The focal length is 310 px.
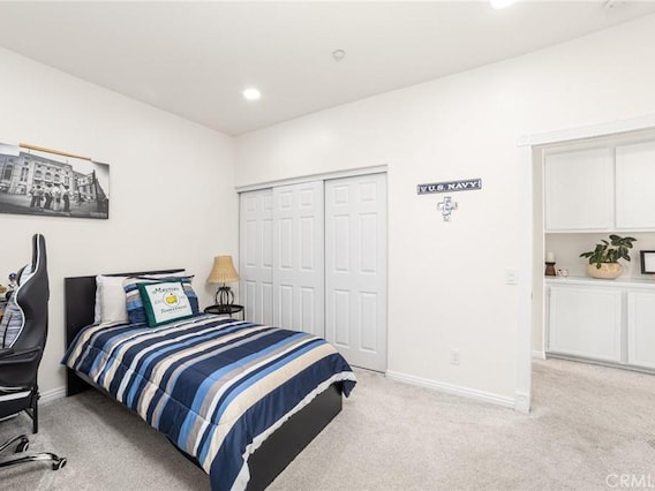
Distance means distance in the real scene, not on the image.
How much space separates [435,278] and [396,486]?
1.68m

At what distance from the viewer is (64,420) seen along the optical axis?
7.37ft

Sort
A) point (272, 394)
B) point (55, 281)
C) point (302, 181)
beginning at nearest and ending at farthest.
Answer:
1. point (272, 394)
2. point (55, 281)
3. point (302, 181)

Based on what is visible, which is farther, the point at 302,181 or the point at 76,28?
the point at 302,181

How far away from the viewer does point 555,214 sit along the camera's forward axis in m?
3.83

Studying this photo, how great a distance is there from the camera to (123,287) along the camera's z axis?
9.00 feet

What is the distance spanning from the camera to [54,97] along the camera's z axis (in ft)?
8.37

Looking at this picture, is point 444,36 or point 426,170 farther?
point 426,170

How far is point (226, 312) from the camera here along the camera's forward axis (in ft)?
12.1

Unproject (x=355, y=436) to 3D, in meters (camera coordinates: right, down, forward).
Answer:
(0.19, 1.31, 2.15)

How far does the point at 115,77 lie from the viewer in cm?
271

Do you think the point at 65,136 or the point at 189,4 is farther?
the point at 65,136

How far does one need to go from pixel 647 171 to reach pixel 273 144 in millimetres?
4019

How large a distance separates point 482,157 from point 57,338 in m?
3.95

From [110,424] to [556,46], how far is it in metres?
4.36

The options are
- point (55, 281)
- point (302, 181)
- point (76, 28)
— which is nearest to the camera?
point (76, 28)

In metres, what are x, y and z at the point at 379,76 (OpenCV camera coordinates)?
(0.47, -1.52, 2.84)

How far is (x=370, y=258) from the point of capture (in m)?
3.32

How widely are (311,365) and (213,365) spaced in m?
0.66

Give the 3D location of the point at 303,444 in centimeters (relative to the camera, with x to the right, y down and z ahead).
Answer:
(-16, 129, 201)

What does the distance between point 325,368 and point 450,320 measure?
127 cm

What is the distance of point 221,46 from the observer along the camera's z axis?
92.1 inches

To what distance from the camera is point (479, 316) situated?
2.72 metres
